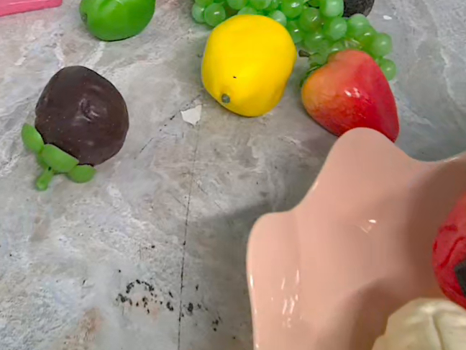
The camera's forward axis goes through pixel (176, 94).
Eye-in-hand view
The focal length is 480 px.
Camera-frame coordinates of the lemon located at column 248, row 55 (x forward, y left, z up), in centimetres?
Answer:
33.4, -5.5, 3.6
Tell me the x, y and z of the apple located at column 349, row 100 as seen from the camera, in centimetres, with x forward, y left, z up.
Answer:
33.6, -12.5, 0.7
